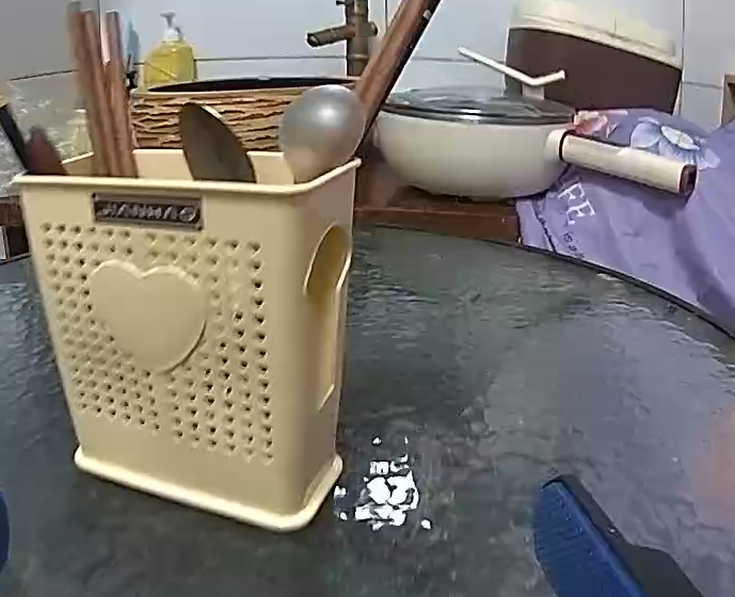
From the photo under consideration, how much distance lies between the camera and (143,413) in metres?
0.286

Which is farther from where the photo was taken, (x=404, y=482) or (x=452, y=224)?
(x=452, y=224)

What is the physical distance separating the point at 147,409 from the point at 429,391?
18.8 cm

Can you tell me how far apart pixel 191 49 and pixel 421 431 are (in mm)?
1066

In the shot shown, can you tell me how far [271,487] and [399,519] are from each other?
0.208 ft

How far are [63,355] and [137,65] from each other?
3.646ft

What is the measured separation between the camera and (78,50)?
302 millimetres

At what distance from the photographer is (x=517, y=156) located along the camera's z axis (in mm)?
804

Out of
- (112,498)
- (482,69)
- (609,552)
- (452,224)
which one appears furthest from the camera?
(482,69)

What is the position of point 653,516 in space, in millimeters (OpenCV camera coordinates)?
(146, 107, 294)

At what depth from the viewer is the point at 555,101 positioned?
94.3 cm

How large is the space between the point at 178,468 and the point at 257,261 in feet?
0.385

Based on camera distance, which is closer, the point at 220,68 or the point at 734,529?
the point at 734,529

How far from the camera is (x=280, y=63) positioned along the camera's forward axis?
1212 millimetres

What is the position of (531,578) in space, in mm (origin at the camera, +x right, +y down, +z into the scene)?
(74, 120, 261)

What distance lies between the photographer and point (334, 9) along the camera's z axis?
1168mm

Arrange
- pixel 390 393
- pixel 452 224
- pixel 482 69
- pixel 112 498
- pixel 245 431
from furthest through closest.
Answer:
pixel 482 69 → pixel 452 224 → pixel 390 393 → pixel 112 498 → pixel 245 431

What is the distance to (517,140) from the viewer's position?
79.5 centimetres

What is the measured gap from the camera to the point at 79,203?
249 millimetres

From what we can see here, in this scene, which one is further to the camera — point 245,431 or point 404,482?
point 404,482

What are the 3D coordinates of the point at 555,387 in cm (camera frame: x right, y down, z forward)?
(12.4, 5.8, 41.7)

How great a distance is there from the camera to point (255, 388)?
25.9 centimetres
